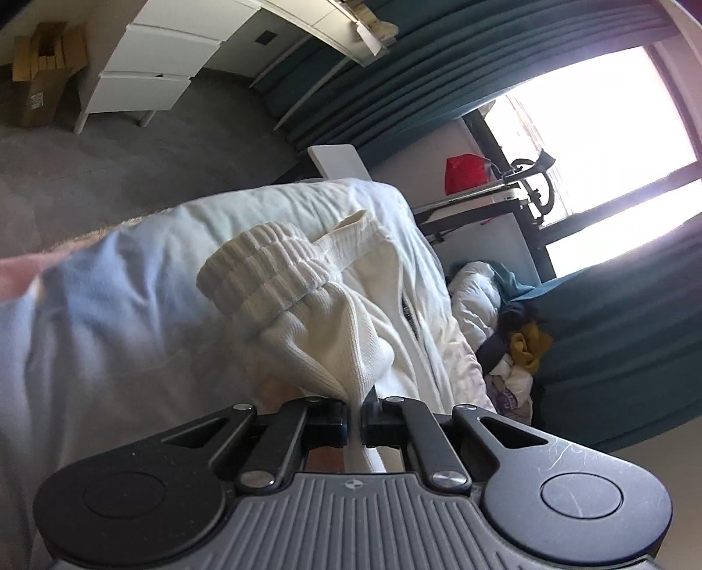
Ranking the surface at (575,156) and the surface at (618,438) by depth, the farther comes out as the surface at (618,438).
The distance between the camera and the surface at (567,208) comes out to 4.9 ft.
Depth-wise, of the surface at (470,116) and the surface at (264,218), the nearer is the surface at (264,218).
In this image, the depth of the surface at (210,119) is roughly 3.9 ft.
